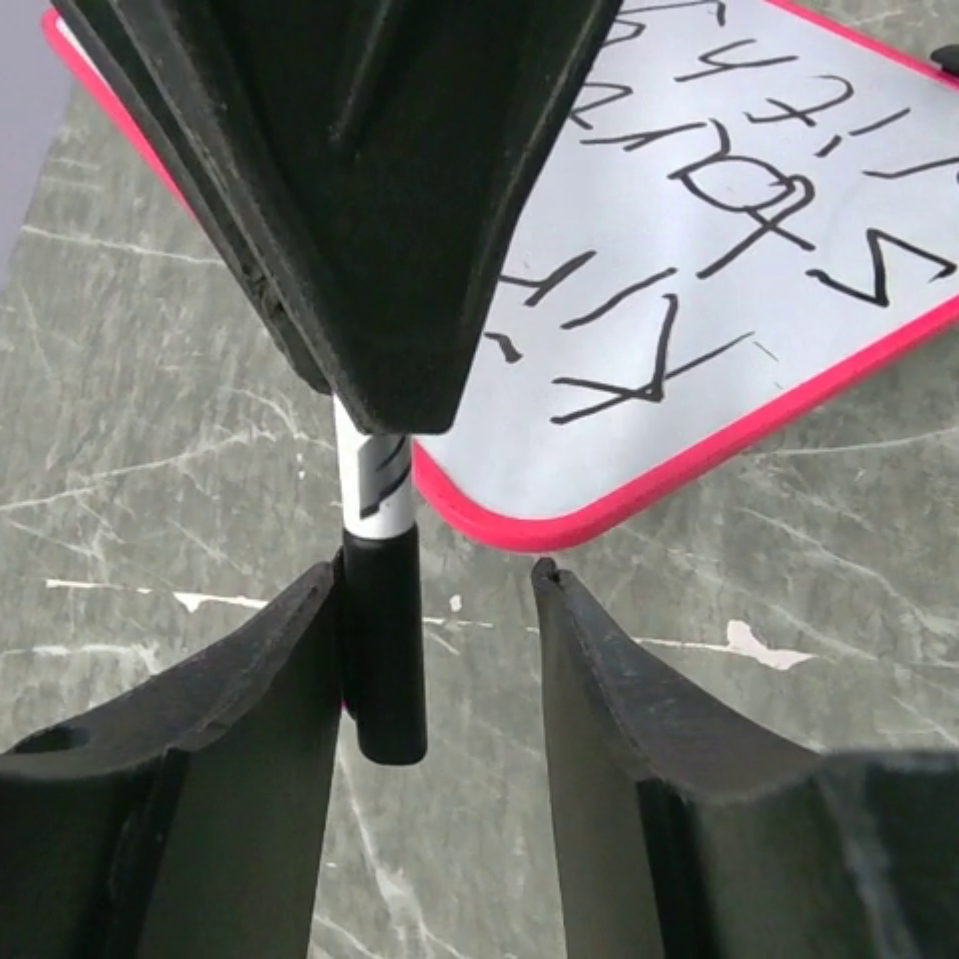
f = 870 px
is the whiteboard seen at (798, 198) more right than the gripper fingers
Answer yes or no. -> Yes.
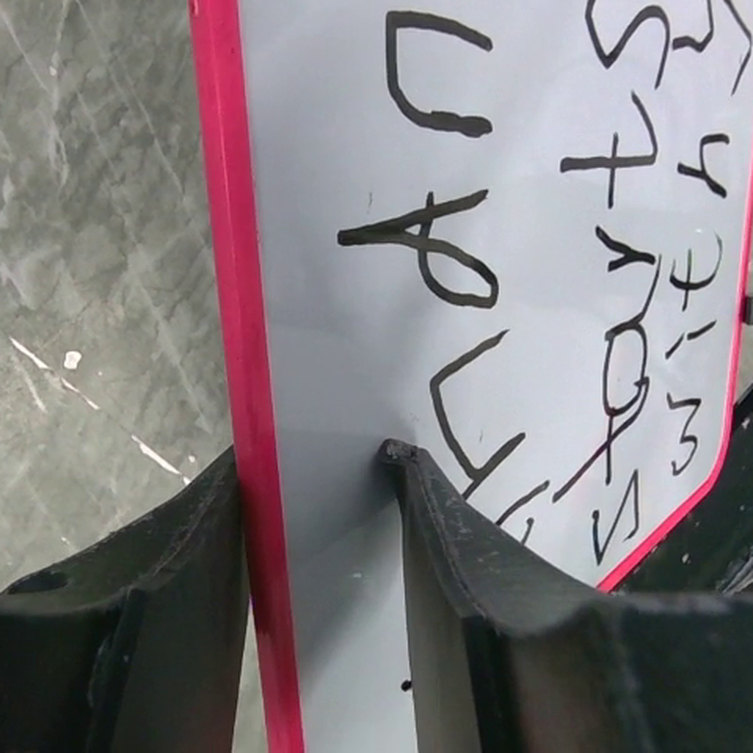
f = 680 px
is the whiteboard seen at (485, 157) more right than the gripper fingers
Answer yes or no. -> Yes.
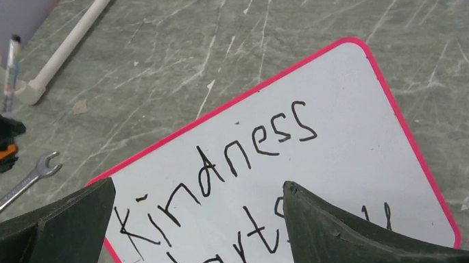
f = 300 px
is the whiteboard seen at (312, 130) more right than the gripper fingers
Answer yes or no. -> Yes.
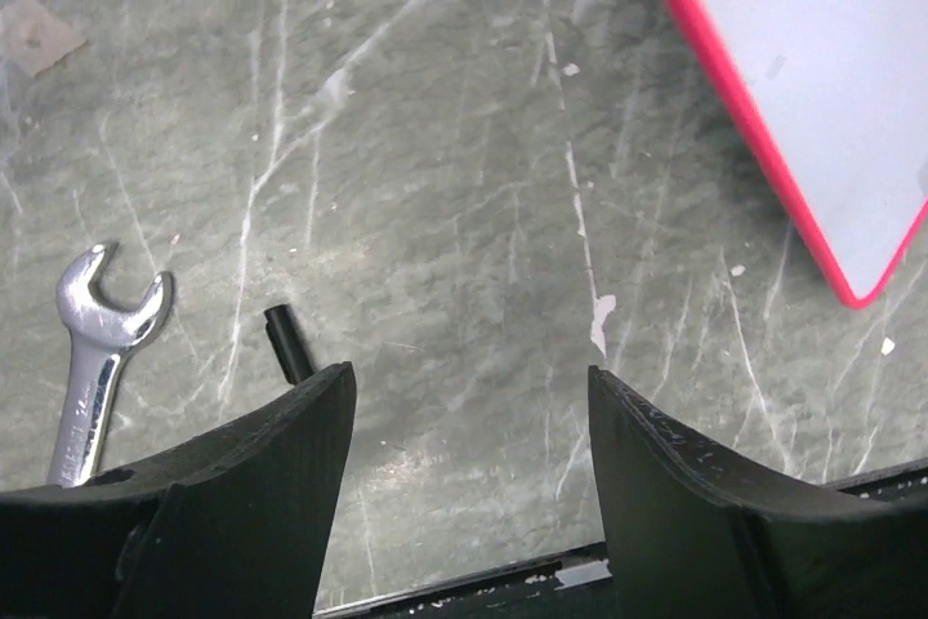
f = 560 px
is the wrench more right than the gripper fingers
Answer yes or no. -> No.
